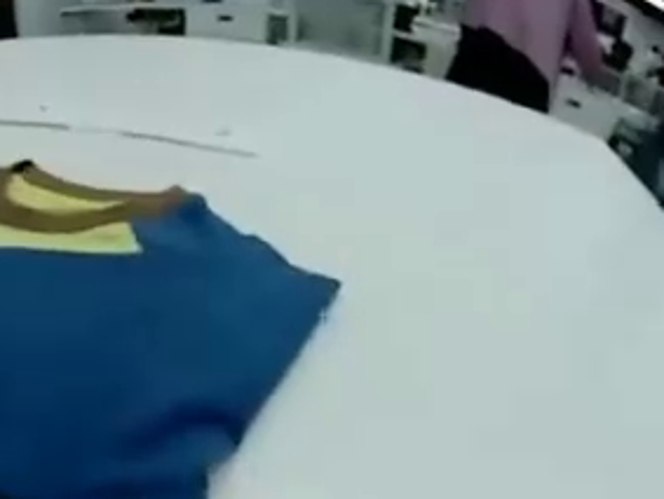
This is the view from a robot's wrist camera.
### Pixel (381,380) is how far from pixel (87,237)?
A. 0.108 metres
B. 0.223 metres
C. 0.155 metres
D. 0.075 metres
C

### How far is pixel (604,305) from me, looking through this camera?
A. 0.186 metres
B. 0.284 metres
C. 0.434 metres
B

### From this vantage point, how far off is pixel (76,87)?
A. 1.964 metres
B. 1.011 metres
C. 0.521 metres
C

